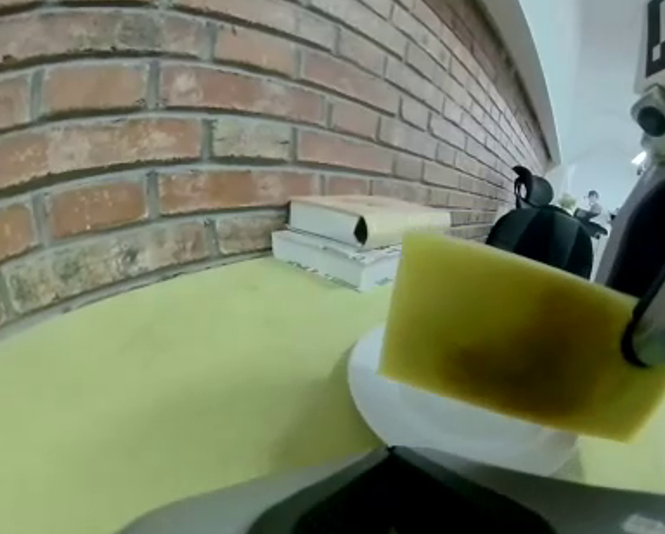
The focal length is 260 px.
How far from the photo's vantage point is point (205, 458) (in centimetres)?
10.0

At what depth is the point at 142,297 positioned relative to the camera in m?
0.257

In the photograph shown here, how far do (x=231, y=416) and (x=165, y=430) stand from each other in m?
0.037

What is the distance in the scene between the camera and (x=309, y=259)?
33.5 cm

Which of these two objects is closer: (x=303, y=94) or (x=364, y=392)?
(x=364, y=392)

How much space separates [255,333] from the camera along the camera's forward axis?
0.202 metres

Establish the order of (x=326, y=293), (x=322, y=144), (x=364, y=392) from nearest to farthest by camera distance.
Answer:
1. (x=364, y=392)
2. (x=326, y=293)
3. (x=322, y=144)

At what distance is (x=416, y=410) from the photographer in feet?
0.406

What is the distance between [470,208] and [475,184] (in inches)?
3.59

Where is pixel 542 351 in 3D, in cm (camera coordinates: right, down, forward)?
(8.2, 3.0, 7.8)

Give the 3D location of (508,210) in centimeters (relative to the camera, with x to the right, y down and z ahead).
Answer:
(99.4, -37.0, 132.3)

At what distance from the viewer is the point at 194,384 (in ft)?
0.484

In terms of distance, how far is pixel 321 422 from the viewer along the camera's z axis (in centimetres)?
12.4

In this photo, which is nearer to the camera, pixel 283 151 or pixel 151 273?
pixel 151 273

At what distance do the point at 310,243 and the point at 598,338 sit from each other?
295mm

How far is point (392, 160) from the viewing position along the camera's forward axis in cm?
52.7

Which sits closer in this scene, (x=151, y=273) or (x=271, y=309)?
(x=271, y=309)

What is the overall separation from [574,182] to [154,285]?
3877 millimetres

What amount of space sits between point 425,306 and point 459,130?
79.0 cm

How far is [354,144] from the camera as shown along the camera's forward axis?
1.475 ft

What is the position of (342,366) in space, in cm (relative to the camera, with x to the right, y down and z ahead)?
(0.5, 6.7, 16.8)

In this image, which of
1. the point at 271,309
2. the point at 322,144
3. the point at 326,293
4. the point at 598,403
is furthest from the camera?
the point at 322,144

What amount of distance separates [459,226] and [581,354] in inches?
35.00
